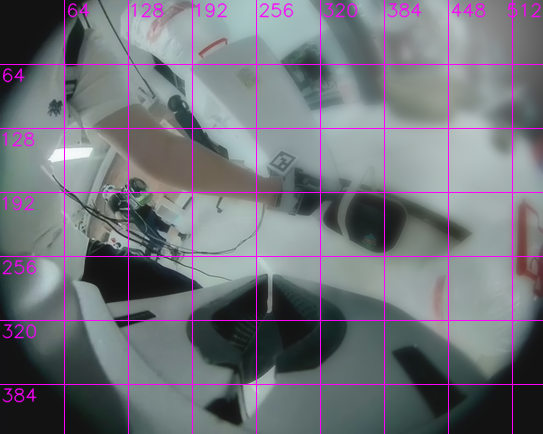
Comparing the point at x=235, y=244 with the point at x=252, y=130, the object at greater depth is the point at x=235, y=244.
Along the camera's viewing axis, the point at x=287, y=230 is 82.8 cm out.
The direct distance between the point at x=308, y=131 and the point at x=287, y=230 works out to 58.0 cm.
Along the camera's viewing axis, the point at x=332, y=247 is 60.4 cm out.
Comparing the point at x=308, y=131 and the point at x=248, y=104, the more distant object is the point at x=308, y=131.
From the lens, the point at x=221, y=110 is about 30.6 cm away.
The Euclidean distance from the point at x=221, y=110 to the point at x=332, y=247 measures 72.1 cm.
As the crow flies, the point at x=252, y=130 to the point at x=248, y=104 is 8.2 cm.
